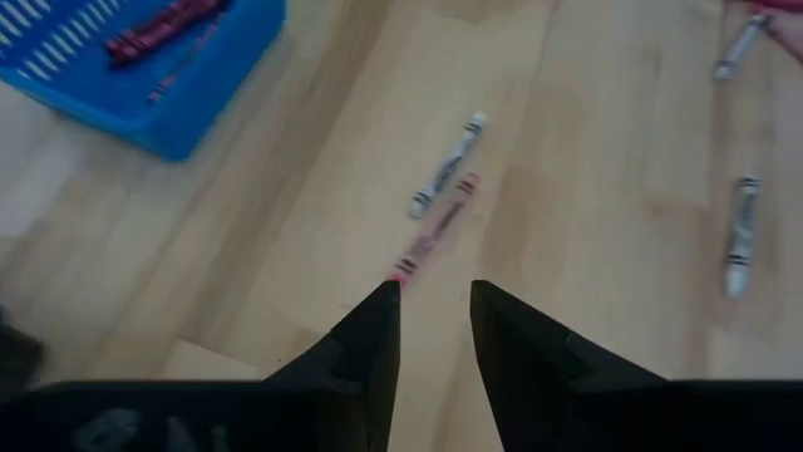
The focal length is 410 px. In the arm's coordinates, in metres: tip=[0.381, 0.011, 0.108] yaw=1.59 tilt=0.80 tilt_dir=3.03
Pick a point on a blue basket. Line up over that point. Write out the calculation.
Blue basket: pixel (138, 87)
Spot straight below the gripper: (396, 357)
Error right in the picture ≈ -0.158 m
Error up in the picture ≈ 0.150 m
Picture right, in the arm's axes = (cos(yaw), sin(yaw)) = (cos(1.59), sin(1.59)) = (-0.019, 1.000)
Picture up, in the arm's axes = (-sin(yaw), cos(yaw)) = (-1.000, -0.019)
Move = error right * picture right + error up * picture up = -0.158 * (-0.019, 1.000) + 0.150 * (-1.000, -0.019) = (-0.147, -0.161) m
New position = tip + move = (0.381, 0.011) + (-0.147, -0.161) = (0.234, -0.150) m
Length of the move = sqrt((-0.147)^2 + (-0.161)^2) = 0.218 m
Lined up already (within 0.02 m)? 0.218 >= 0.02, so no
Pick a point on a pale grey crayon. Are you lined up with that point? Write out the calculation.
Pale grey crayon: pixel (448, 163)
Spot straight below the gripper: (396, 357)
Error right in the picture ≈ 0.029 m
Error up in the picture ≈ 0.112 m
Picture right, in the arm's axes = (cos(yaw), sin(yaw)) = (cos(1.59), sin(1.59)) = (-0.019, 1.000)
Picture up, in the arm's axes = (-sin(yaw), cos(yaw)) = (-1.000, -0.019)
Move = error right * picture right + error up * picture up = 0.029 * (-0.019, 1.000) + 0.112 * (-1.000, -0.019) = (-0.113, 0.027) m
New position = tip + move = (0.381, 0.011) + (-0.113, 0.027) = (0.268, 0.038) m
Length of the move = sqrt((-0.113)^2 + 0.027^2) = 0.116 m
Lined up (within 0.02 m)? 0.116 >= 0.02, so no
